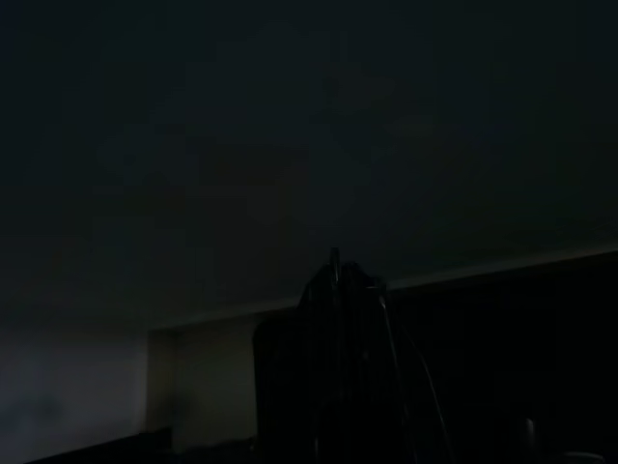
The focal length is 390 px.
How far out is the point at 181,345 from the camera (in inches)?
31.30
